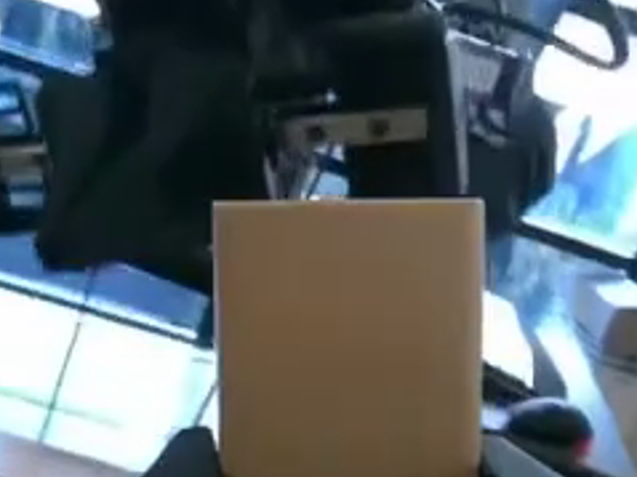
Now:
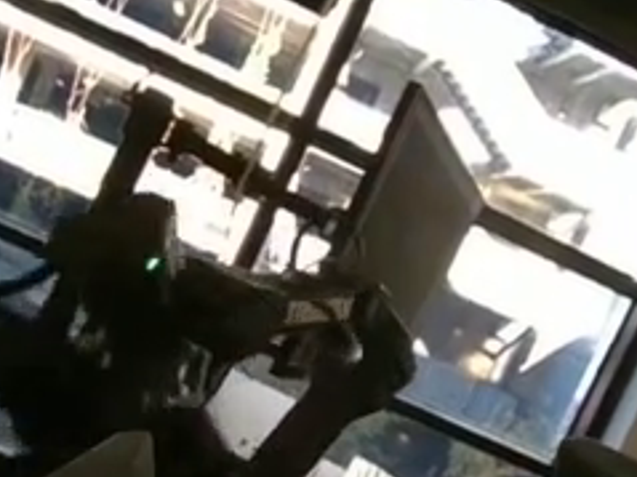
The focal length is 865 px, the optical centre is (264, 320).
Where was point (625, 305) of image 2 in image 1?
out of view
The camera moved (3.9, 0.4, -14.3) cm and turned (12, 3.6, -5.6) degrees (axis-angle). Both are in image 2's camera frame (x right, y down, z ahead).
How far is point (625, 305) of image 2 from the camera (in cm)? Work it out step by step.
In image 1: out of view, so can't triangulate
Estimated depth: about 366.2 cm
